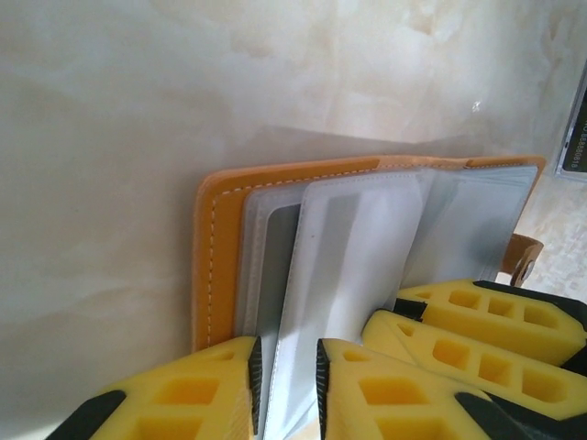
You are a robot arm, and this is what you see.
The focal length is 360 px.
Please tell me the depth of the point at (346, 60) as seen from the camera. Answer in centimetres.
8.9 centimetres
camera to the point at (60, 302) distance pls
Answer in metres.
0.070 metres
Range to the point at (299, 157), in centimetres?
9.2 centimetres
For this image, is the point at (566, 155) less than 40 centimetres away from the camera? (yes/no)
yes
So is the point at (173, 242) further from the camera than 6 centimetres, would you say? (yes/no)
yes
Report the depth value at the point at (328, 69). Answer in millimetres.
87 millimetres
